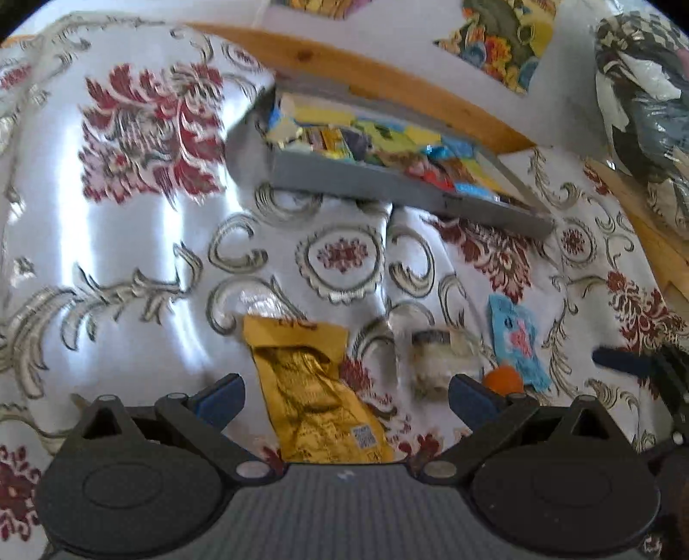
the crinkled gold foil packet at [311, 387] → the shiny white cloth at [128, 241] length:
13.7 centimetres.
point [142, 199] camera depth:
17.3 centimetres.
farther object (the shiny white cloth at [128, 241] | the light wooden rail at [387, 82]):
The light wooden rail.
